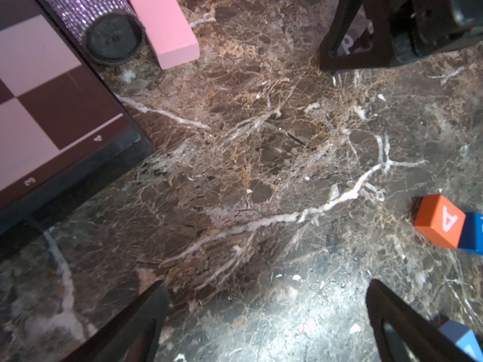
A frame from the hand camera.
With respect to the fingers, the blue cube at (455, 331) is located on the right.
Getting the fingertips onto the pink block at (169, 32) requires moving 64 mm left, 107 mm up and 99 mm forward.
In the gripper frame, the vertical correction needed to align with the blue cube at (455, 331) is 76 mm down.
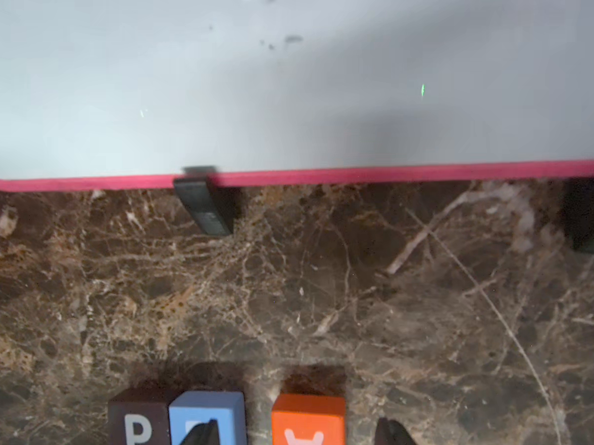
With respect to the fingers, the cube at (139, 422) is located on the left.
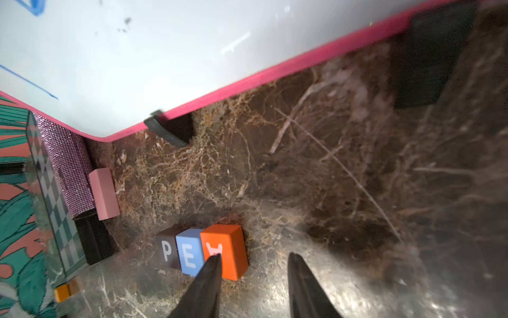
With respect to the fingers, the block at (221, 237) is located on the left.
